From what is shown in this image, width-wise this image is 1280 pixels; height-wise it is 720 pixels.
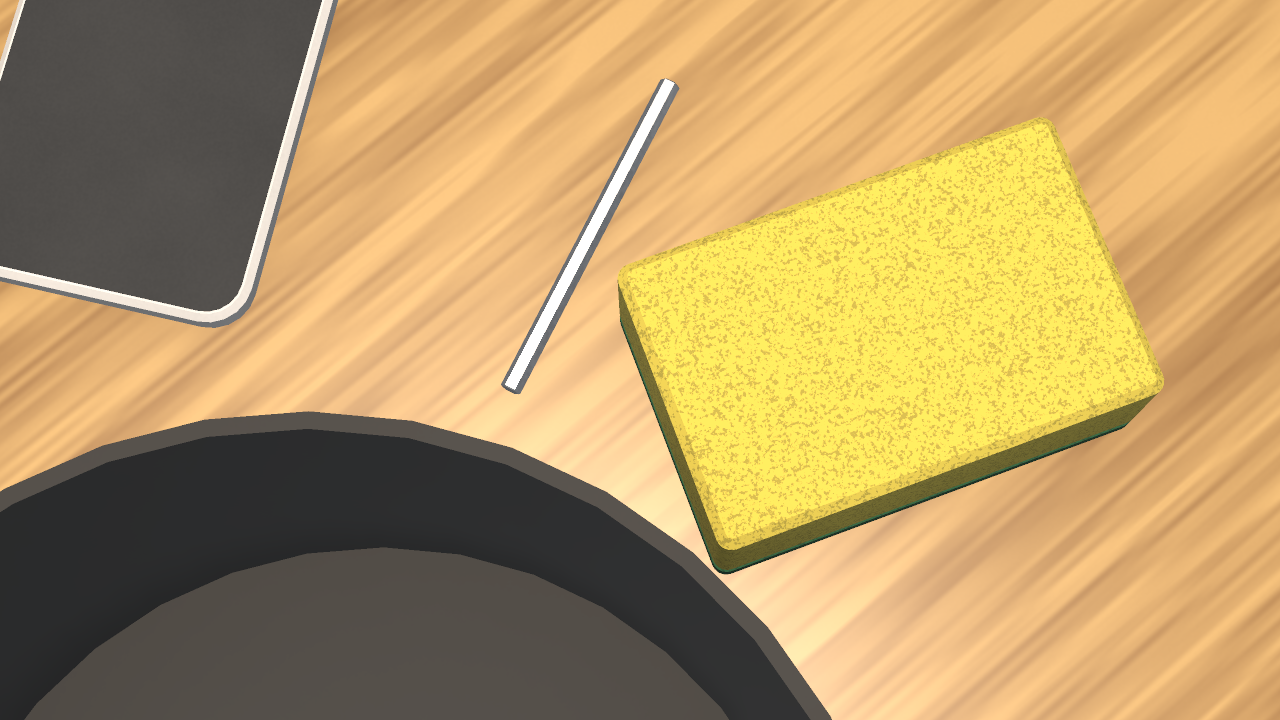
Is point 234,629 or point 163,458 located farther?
point 234,629

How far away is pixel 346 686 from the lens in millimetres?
485

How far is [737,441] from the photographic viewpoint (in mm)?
462

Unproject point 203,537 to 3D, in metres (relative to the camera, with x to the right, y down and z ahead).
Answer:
(-0.086, 0.035, 0.453)

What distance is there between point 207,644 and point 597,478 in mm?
90

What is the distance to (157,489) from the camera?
0.409 meters

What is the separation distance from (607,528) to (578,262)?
123mm

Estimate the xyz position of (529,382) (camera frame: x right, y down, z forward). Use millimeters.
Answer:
(-24, 5, 504)

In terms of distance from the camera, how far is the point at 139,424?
1.648 feet

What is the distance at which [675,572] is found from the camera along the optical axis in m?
0.388

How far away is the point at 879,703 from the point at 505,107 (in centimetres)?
15.6

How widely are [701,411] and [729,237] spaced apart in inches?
1.45

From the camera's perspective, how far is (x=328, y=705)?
1.588 ft

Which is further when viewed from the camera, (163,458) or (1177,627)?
(1177,627)

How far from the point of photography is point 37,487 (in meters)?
0.382

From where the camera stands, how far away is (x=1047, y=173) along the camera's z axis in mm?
475
